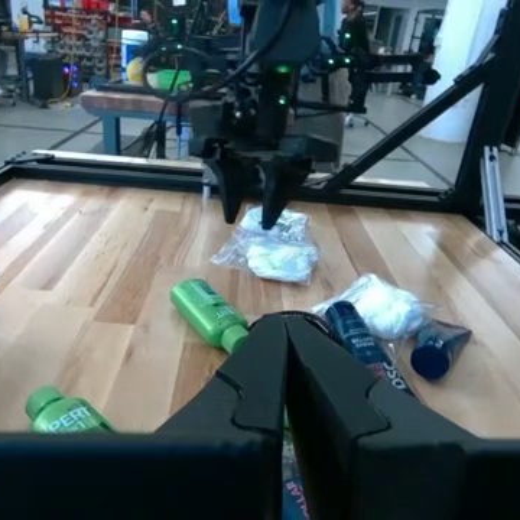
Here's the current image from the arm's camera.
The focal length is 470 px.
L/R of the green bottle at pixel x=221, y=324 w.r.t. gripper - Left.
the green bottle at pixel x=221, y=324 forward separation from the jaw tips along the gripper's pointing direction - 9.6 inches.
